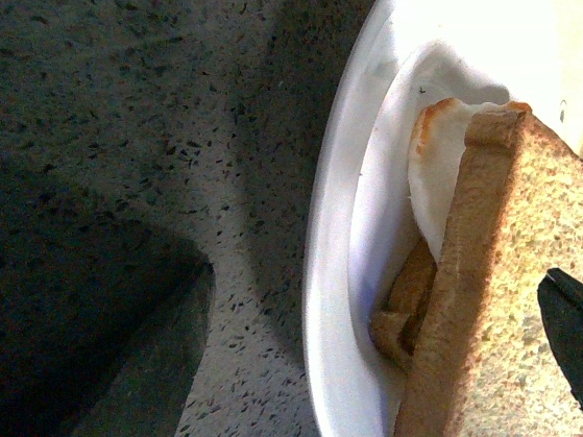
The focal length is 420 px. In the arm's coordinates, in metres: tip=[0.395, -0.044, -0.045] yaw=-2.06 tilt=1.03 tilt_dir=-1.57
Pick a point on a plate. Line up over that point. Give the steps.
Plate: pixel (345, 197)
Going straight down, the gripper lands at: (278, 260)
Error right in the image ≈ -0.009 m, ignoring height (the point only appears right of the landing spot because of the viewpoint)
Error up in the image ≈ 0.021 m
Image right, in the arm's axes = (cos(yaw), sin(yaw)) = (cos(-2.06), sin(-2.06)) = (-0.470, -0.883)
Image up, in the arm's axes = (-sin(yaw), cos(yaw)) = (0.883, -0.470)
Move = error right * image right + error up * image up = -0.009 * (-0.470, -0.883) + 0.021 * (0.883, -0.470) = (0.023, -0.002) m
New position = tip + move = (0.395, -0.044) + (0.023, -0.002) = (0.418, -0.046) m
Length of the move = sqrt(0.023^2 + (-0.002)^2) = 0.023 m
Lined up to begin with (within 0.02 m)? 0.023 >= 0.02, so no
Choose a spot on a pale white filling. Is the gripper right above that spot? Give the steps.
Pale white filling: pixel (438, 167)
Going straight down, the gripper lands at: (278, 260)
Error right in the image ≈ 0.057 m
Error up in the image ≈ 0.026 m
Image right, in the arm's axes = (cos(yaw), sin(yaw)) = (cos(-2.06), sin(-2.06)) = (-0.470, -0.883)
Image up, in the arm's axes = (-sin(yaw), cos(yaw)) = (0.883, -0.470)
Move = error right * image right + error up * image up = 0.057 * (-0.470, -0.883) + 0.026 * (0.883, -0.470) = (-0.004, -0.063) m
New position = tip + move = (0.395, -0.044) + (-0.004, -0.063) = (0.391, -0.107) m
Length of the move = sqrt((-0.004)^2 + (-0.063)^2) = 0.063 m
Lined up (within 0.02 m)? 0.063 >= 0.02, so no
